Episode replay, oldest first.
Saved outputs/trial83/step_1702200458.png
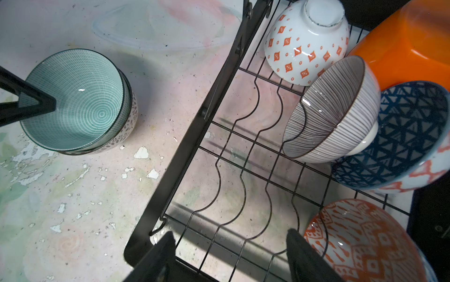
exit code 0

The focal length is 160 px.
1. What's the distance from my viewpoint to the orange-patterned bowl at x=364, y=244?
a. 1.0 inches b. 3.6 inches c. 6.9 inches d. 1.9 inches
c. 6.9 inches
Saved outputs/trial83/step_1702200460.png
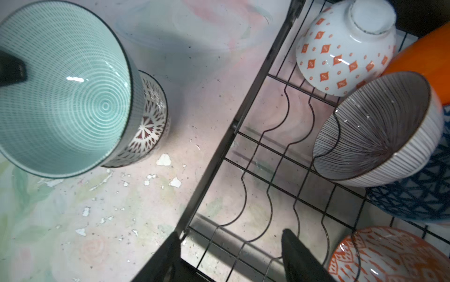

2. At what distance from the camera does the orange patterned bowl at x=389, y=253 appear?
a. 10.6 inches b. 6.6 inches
b. 6.6 inches
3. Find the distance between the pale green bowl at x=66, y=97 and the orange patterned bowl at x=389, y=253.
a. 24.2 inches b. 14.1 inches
b. 14.1 inches
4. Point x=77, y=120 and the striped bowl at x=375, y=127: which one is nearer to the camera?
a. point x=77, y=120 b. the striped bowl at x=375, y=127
a. point x=77, y=120
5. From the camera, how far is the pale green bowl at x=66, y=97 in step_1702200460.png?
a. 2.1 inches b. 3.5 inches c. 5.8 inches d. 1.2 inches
c. 5.8 inches
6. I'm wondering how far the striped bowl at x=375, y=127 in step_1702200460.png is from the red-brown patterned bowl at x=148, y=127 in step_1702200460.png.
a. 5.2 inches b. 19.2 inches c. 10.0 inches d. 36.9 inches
c. 10.0 inches
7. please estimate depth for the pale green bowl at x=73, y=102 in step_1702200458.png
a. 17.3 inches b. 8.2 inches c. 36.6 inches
b. 8.2 inches
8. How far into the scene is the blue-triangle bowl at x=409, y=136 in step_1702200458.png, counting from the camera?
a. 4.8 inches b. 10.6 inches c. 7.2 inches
c. 7.2 inches
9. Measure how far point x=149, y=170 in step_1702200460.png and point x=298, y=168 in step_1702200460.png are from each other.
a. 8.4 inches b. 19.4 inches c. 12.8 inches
a. 8.4 inches
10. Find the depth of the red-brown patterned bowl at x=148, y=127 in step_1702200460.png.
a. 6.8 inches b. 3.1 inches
a. 6.8 inches
